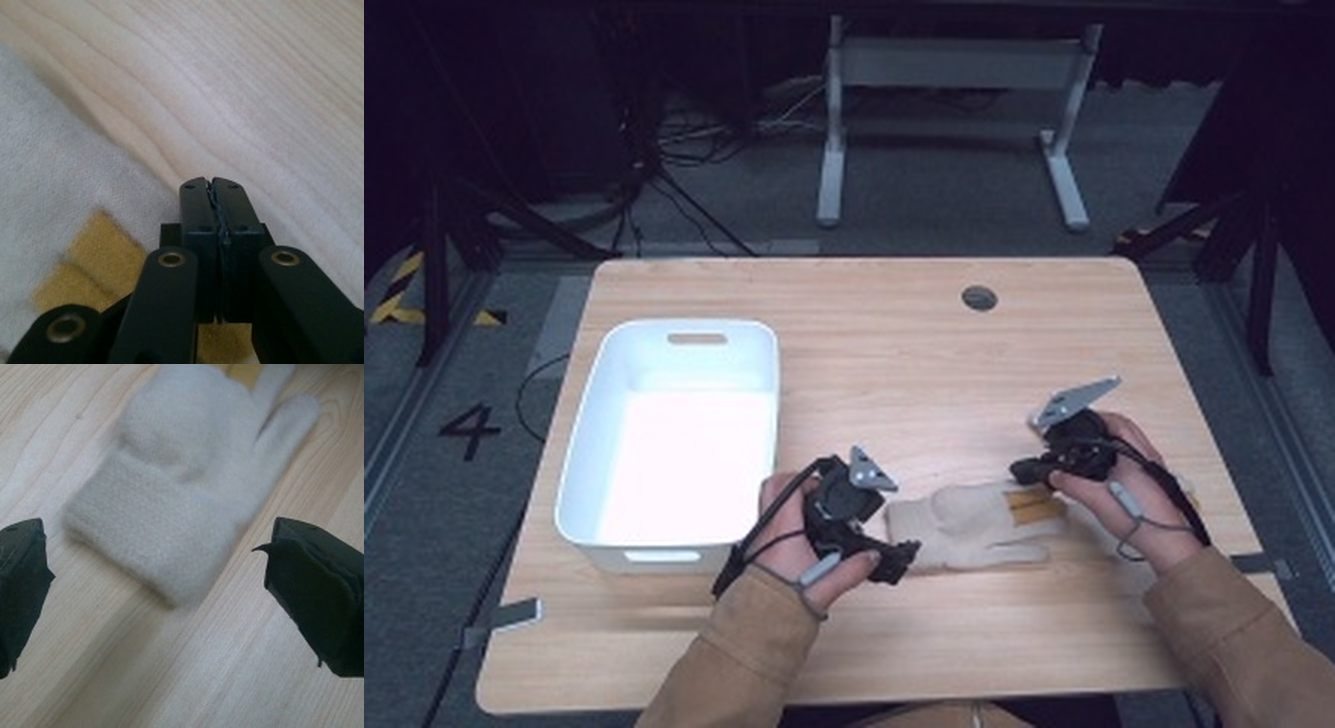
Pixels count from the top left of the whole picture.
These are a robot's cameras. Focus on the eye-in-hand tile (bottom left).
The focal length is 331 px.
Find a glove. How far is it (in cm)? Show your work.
Pixel: (193, 492)
Edges: (122, 415), (262, 503)
Size in the image = sqrt((262 - 122)**2 + (503 - 415)**2) = 165 px
Real size ~ 9.6 cm
Distance from the camera = focal length * real size / size in the image = 331 * 9.6 / 165 = 19.3 cm
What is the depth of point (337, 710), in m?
0.155
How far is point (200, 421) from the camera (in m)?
0.195
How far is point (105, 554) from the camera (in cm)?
16.7
